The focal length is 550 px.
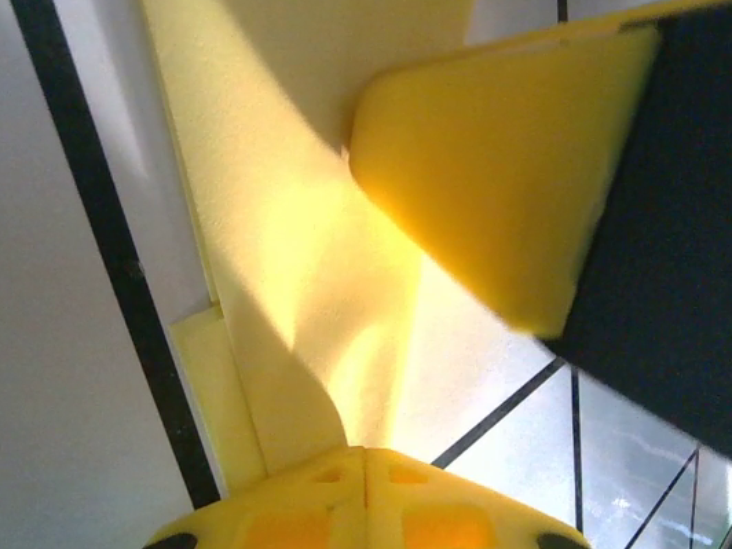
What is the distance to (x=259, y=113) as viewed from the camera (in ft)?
0.234

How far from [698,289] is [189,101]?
0.059 m

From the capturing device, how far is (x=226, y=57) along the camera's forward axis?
6.7 centimetres

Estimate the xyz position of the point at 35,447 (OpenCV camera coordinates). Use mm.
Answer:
(-37, 19, 59)

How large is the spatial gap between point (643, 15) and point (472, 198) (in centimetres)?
2.4

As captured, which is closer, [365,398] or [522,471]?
[365,398]

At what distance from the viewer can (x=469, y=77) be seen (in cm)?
6.2

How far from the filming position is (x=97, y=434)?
6.4 cm

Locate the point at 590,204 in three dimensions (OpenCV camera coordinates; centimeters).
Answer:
(2.2, -0.7, 5.4)

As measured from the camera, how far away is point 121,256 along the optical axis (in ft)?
0.205

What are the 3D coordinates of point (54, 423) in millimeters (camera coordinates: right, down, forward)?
(-36, 17, 60)

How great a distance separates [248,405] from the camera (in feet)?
0.255

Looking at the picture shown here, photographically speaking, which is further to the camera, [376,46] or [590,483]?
[590,483]

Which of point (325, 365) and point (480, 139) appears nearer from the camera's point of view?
point (480, 139)

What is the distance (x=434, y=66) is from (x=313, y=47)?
0.019 meters

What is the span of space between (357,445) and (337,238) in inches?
1.44

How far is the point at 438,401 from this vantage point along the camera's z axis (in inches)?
4.24

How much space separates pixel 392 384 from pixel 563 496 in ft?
0.285

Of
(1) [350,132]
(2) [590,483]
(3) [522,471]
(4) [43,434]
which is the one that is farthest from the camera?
(2) [590,483]

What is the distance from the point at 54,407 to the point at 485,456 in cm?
9.2

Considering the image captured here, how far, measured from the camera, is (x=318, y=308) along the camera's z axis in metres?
0.083

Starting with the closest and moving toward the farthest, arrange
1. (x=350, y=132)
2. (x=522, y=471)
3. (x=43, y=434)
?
(x=43, y=434), (x=350, y=132), (x=522, y=471)

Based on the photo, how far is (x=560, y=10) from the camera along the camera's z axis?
0.372 ft
